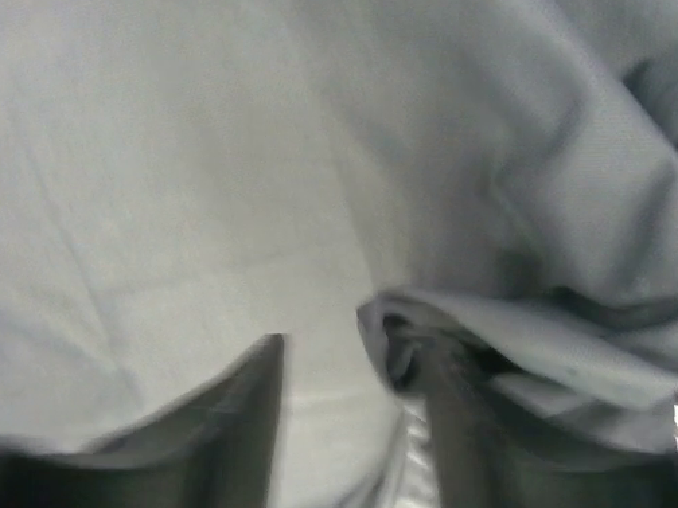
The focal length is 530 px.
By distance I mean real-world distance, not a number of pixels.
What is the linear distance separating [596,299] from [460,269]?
0.055m

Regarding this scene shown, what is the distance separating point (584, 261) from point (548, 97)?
5.9 centimetres

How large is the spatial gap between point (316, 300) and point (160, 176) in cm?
8.3

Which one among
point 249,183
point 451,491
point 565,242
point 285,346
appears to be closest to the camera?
point 451,491

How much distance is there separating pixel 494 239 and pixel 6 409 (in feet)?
0.836

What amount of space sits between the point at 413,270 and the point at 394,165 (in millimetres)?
45

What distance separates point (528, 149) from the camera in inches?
7.58

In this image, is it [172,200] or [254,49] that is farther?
[172,200]

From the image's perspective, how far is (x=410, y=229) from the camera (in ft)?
0.711

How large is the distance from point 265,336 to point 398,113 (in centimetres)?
11.3

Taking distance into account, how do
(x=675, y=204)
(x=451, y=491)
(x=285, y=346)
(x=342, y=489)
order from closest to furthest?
1. (x=451, y=491)
2. (x=675, y=204)
3. (x=285, y=346)
4. (x=342, y=489)

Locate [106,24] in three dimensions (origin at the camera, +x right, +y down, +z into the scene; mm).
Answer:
(-88, -86, 205)

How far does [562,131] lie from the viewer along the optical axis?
18.3 cm

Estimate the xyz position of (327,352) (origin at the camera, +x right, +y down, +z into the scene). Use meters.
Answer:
(-0.005, 0.045, 0.239)

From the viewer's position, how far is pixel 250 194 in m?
0.220

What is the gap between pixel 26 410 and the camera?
0.879 feet

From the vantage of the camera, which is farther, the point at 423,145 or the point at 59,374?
the point at 59,374

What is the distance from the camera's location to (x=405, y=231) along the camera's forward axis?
217 mm

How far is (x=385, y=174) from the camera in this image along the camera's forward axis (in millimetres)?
211

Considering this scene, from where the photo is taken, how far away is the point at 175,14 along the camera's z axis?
201 mm

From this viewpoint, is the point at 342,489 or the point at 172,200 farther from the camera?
the point at 342,489

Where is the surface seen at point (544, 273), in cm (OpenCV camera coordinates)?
(8.0, 0.8, 20.1)

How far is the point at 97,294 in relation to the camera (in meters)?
0.242
